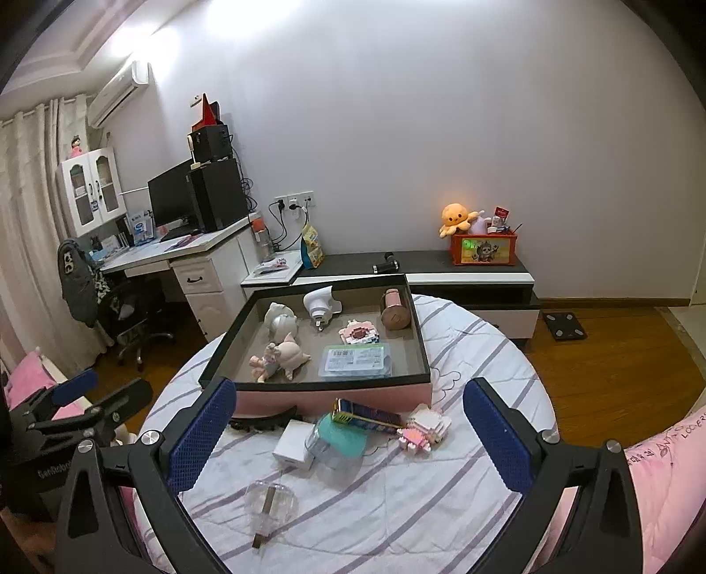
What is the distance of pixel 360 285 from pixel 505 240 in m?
1.02

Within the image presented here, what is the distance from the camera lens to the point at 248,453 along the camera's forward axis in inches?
10.32

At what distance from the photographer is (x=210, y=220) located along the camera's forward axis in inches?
49.98

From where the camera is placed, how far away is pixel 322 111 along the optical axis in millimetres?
1174

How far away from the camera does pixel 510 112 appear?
953 mm

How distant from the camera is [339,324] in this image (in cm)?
45.2

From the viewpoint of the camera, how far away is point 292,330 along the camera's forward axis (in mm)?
412

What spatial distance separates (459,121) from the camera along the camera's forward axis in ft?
3.48

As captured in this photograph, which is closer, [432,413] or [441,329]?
[432,413]

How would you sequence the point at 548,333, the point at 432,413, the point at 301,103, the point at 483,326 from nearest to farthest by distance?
the point at 432,413 → the point at 483,326 → the point at 301,103 → the point at 548,333

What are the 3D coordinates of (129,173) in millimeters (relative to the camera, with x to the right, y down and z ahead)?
(-1866, -1106, 1571)

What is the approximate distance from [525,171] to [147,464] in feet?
5.34

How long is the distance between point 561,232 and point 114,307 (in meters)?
2.87

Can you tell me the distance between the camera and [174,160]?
4.791 feet

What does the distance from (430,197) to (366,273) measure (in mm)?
535

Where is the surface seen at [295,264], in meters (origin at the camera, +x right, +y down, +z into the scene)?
(-0.279, -0.205, 1.445)
